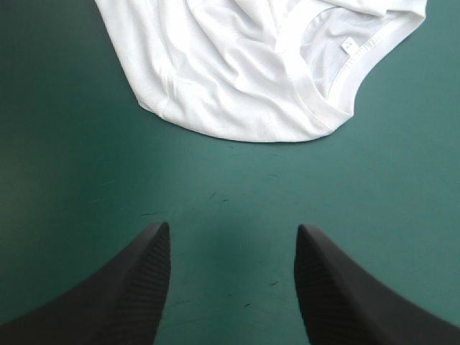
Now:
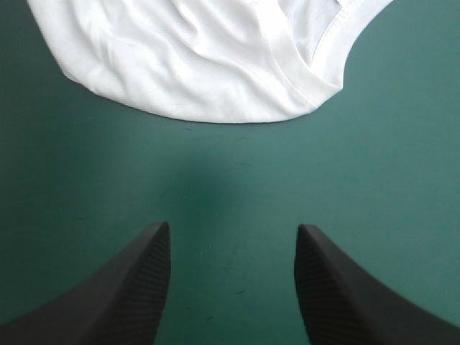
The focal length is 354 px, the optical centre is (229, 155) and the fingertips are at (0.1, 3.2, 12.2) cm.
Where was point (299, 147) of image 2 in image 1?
[320, 162]
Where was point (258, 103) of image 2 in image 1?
[285, 127]
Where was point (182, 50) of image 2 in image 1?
[227, 87]
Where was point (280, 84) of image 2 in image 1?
[302, 113]
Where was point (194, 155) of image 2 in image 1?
[235, 167]
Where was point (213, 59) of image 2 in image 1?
[250, 93]
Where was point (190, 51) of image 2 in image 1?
[233, 88]
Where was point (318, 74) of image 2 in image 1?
[334, 105]
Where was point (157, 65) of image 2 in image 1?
[208, 97]
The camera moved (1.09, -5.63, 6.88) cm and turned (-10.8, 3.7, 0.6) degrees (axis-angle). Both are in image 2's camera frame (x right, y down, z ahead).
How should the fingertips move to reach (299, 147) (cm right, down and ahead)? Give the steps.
In image 1: (320, 162)
Lens distortion: small
Without the rotation = (320, 162) rotated by (10.8, -3.7, -0.6) degrees = (297, 94)
Shift in y = 94 - 147 = -53 px
Pixels from centre = 94 - 155 = -61 px
Depth = (focal length * move down - pixels from centre * move ahead) / shift = (354 * (-5.63) - (-61) * 6.88) / (-53) = (-1993.02 - (-419.68)) / (-53) = -1573.34 / (-53) = 29.7 cm
Right of the camera = (x - centre x) * depth / focal length = (299 - 229) * 29.7 / 354 = 5.9 cm
Down from the camera = (y - centre y) * depth / focal length = (147 - 155) * 29.7 / 354 = -0.7 cm
From the fingertips = (right, down, depth) - fingertips = (5.9, -0.7, 29.7) - (0.1, 3.2, 12.2) = (5.8, -3.9, 17.5) cm
Between the fingers? no
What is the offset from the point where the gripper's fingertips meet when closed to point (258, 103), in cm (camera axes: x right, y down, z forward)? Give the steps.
In image 1: (285, 127)
Lens distortion: small
Without the rotation = (285, 127) rotated by (10.8, -3.7, -0.6) degrees = (263, 58)
Shift in y = 58 - 103 = -45 px
Pixels from centre = 58 - 155 = -97 px
Depth = (focal length * move down - pixels from centre * move ahead) / shift = (354 * (-5.63) - (-97) * 6.88) / (-45) = (-1993.02 - (-667.36)) / (-45) = -1325.66 / (-45) = 29.5 cm
Right of the camera = (x - centre x) * depth / focal length = (258 - 229) * 29.5 / 354 = 2.4 cm
Down from the camera = (y - centre y) * depth / focal length = (103 - 155) * 29.5 / 354 = -4.3 cm
From the fingertips = (right, down, depth) - fingertips = (2.4, -4.3, 29.5) - (0.1, 3.2, 12.2) = (2.3, -7.5, 17.3) cm
Between the fingers? no
